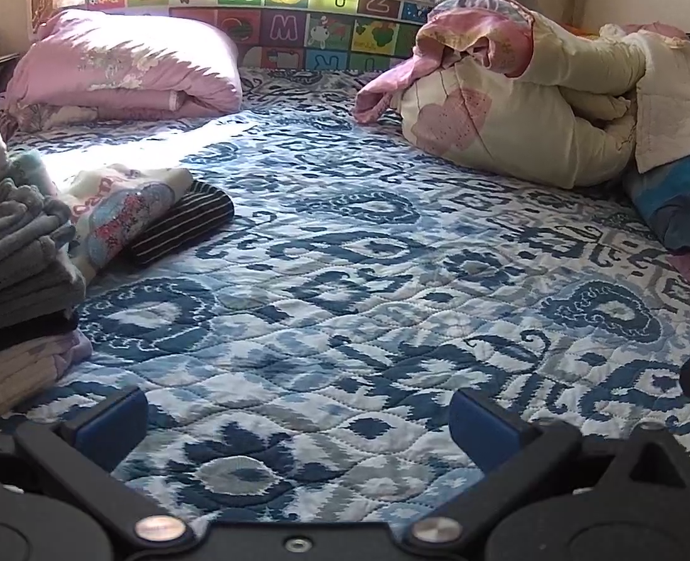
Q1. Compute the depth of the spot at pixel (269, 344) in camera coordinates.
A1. The spot at pixel (269, 344) lies at roughly 0.45 m from the camera.

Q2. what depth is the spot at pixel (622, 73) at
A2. In this image, the depth of the spot at pixel (622, 73) is roughly 0.86 m.

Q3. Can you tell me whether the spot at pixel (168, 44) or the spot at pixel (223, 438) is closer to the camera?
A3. Of the spot at pixel (168, 44) and the spot at pixel (223, 438), the shallower in depth is the spot at pixel (223, 438).

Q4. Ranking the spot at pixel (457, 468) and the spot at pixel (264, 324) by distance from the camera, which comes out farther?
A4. Of the spot at pixel (457, 468) and the spot at pixel (264, 324), the more distant from the viewpoint is the spot at pixel (264, 324).

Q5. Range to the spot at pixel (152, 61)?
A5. The depth at the spot at pixel (152, 61) is 1.06 m.

